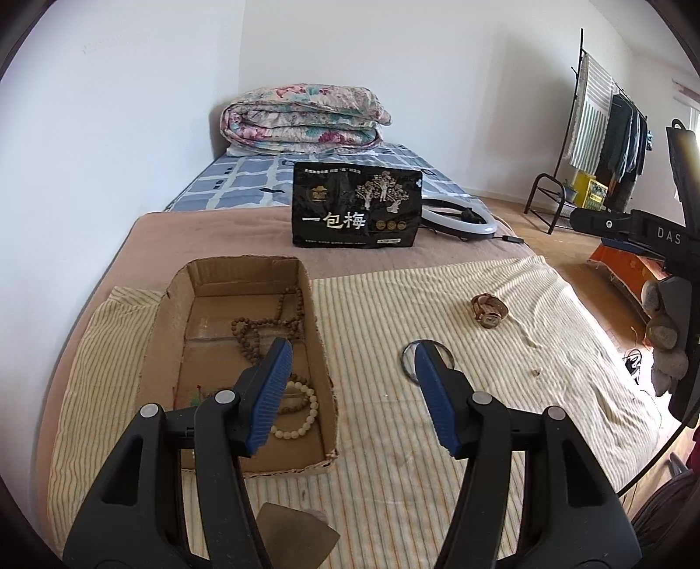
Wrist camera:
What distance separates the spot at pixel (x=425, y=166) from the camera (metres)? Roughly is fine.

1.17 metres

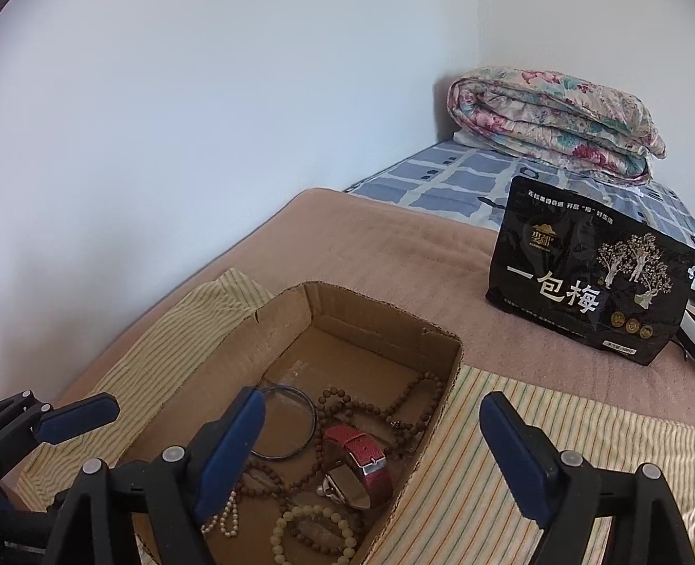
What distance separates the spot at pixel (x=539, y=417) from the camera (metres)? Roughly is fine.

0.22 metres

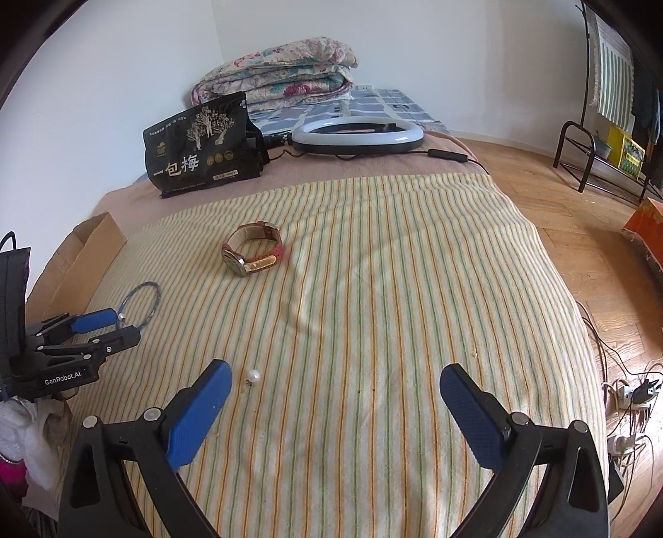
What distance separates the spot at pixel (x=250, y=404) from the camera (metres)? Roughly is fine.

0.15 metres

